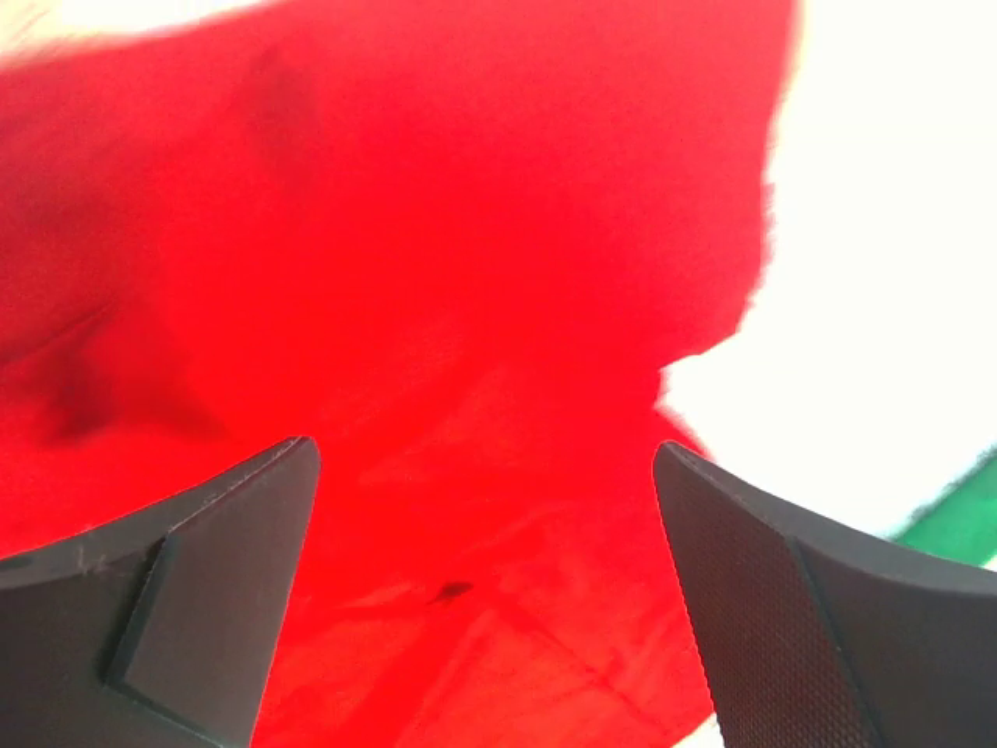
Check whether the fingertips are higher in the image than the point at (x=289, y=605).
Yes.
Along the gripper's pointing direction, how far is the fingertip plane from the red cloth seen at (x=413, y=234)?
Roughly 94 mm.
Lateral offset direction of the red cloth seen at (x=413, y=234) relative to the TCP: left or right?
That's left.
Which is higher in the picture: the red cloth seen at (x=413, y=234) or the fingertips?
The red cloth seen at (x=413, y=234) is higher in the picture.
